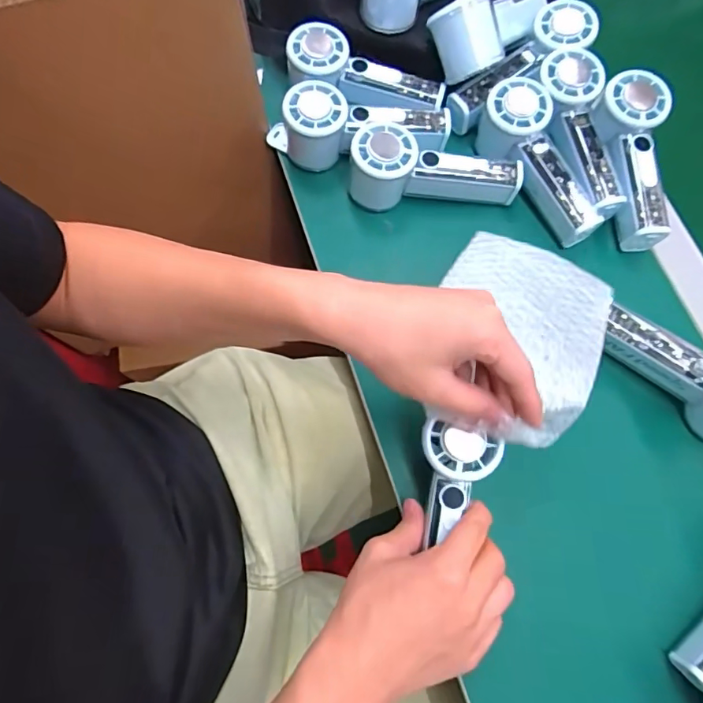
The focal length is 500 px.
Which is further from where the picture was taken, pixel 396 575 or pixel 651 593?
pixel 651 593

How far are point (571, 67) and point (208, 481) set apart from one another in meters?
0.48

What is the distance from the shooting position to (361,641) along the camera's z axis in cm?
29.5

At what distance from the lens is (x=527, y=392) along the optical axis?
0.975 feet

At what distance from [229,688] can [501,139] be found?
1.669 feet

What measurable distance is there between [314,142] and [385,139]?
0.07m

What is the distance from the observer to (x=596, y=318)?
1.253ft

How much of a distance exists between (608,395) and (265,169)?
40.8cm

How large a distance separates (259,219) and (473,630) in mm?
470

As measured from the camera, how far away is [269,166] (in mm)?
534

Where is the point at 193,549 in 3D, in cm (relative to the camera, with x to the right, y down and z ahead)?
(-11.6, 14.6, 36.5)

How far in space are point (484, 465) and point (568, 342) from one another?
10.6cm

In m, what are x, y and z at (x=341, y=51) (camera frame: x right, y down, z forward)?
(-0.009, -0.280, 0.464)

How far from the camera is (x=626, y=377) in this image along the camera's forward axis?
42.2 cm

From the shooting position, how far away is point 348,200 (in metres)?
0.49

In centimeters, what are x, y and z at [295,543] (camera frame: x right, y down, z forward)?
(-5.2, 17.9, 46.3)

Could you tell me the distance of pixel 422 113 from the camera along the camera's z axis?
46.6 cm

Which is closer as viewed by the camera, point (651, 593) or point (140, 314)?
point (140, 314)

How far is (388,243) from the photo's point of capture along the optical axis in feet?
1.58

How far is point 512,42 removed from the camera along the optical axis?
1.595ft

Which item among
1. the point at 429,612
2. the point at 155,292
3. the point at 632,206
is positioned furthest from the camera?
the point at 632,206

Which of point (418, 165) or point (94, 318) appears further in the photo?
point (418, 165)

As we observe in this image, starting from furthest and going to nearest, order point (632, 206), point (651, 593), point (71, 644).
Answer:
point (632, 206)
point (651, 593)
point (71, 644)
